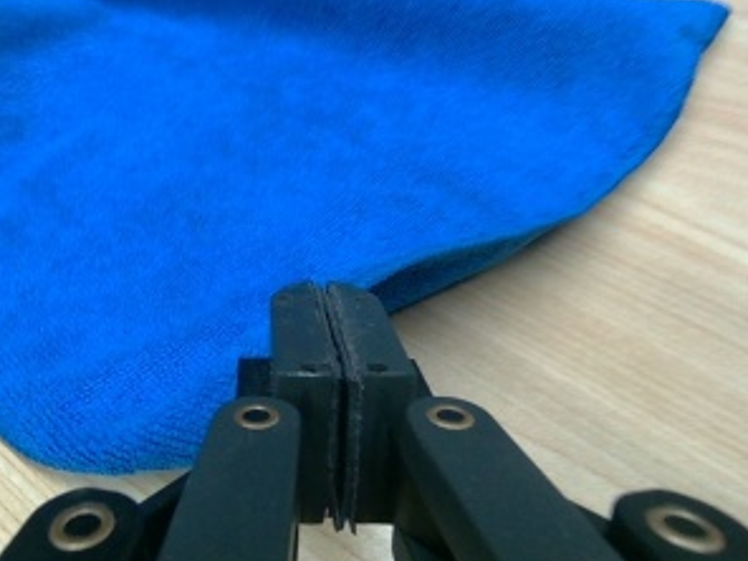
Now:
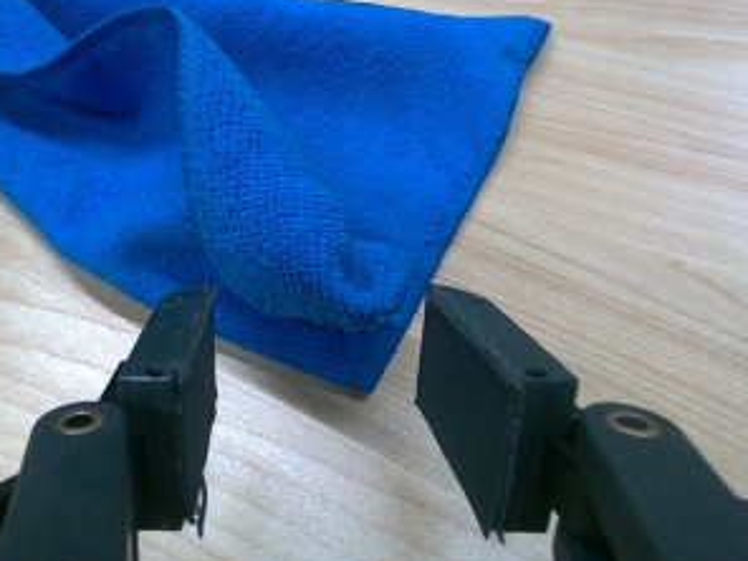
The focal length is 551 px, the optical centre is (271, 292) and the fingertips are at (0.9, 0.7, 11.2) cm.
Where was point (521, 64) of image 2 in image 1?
[699, 44]
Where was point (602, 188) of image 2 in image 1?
out of view
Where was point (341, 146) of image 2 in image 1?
[496, 118]
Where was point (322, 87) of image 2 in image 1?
[481, 56]
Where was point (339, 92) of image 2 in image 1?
[499, 62]
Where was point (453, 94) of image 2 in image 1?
[623, 70]
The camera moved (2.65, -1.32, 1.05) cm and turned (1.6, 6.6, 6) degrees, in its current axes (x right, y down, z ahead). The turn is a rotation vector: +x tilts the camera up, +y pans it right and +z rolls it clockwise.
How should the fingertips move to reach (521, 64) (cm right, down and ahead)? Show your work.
Same point in image 1: (699, 44)
Lens distortion: small
Corrected for the turn = (699, 44) rotated by (-1.6, -6.6, -6) degrees = (577, 43)
Parallax in x = 577 - 521 = 56 px
Pixels from centre = 577 - 271 = 306 px
Depth = (focal length * move right - pixels from centre * move ahead) / parallax = (551 * 2.65 - 306 * 1.05) / 56 = (1460.15 - 321.3) / 56 = 1138.85 / 56 = 20.3 cm
Right of the camera = (x - centre x) * depth / focal length = (521 - 271) * 20.3 / 551 = 9.2 cm
Down from the camera = (y - centre y) * depth / focal length = (64 - 292) * 20.3 / 551 = -8.4 cm
From the fingertips = (right, down, depth) - fingertips = (9.2, -8.4, 20.3) - (0.9, 0.7, 11.2) = (8.3, -9.1, 9.1) cm
Between the fingers? no
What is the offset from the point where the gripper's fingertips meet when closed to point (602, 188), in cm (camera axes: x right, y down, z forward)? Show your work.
Same point in image 1: out of view, so can't triangulate
Depth ≈ 17.7 cm
Right of the camera = (x - centre x) * depth / focal length = (602 - 271) * 17.7 / 551 = 10.6 cm
Down from the camera = (y - centre y) * depth / focal length = (188 - 292) * 17.7 / 551 = -3.3 cm
From the fingertips = (right, down, depth) - fingertips = (10.6, -3.3, 17.7) - (0.9, 0.7, 11.2) = (9.7, -4.0, 6.5) cm
Between the fingers? no
